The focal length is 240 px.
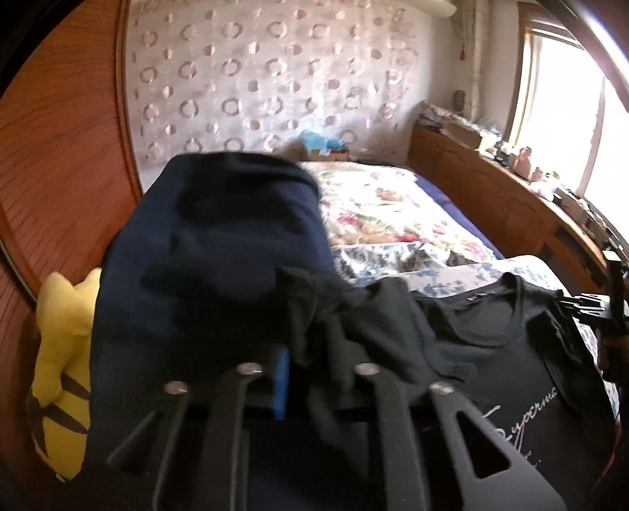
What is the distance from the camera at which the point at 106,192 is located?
570 mm

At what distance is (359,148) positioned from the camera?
1.74m

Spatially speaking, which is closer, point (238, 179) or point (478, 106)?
point (238, 179)

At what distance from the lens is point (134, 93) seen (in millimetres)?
1039

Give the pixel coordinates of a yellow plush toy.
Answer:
(63,366)

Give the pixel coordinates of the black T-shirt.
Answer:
[511,354]

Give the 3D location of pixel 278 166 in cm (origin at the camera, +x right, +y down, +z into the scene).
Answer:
(-2.1, -7.1, 16.3)

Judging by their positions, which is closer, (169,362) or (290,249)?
(169,362)

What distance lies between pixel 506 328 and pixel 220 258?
0.30m

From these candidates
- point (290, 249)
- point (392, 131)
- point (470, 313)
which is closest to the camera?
point (290, 249)

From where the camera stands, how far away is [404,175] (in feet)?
4.00

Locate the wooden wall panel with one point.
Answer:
(67, 157)

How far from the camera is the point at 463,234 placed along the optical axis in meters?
0.84

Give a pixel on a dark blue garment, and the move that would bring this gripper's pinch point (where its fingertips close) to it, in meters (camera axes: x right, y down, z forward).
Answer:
(220, 244), offset (-0.051, -0.048, 0.006)

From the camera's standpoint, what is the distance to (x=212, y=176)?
0.511 ft

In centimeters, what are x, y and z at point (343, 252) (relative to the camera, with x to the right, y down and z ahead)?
(9.3, -3.7, 64.8)

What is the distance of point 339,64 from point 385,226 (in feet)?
4.50

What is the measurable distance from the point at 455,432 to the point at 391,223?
0.83 meters

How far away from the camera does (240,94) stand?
130.8 centimetres

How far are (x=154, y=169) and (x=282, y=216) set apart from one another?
1.90 metres

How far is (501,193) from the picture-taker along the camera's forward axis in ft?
3.56
